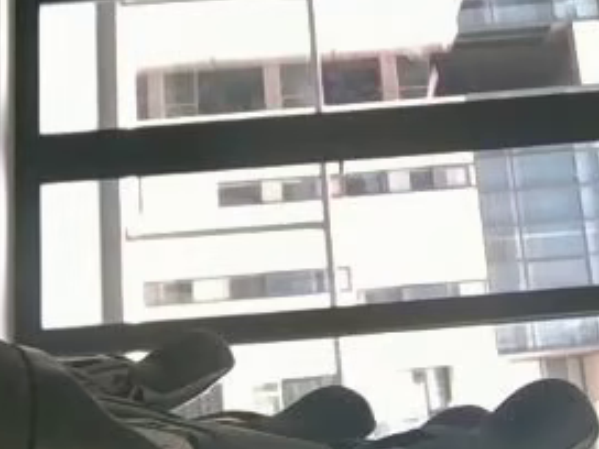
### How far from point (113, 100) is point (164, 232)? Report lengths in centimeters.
Straight line: 42.6 cm.

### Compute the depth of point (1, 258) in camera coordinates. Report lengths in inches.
100.2 in or so.

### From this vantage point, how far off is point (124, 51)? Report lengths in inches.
The depth is 109.0 in.

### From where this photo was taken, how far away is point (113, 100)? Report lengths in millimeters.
The depth is 2734 mm.

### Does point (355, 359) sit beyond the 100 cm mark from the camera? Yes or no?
yes

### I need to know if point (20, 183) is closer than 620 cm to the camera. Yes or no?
yes

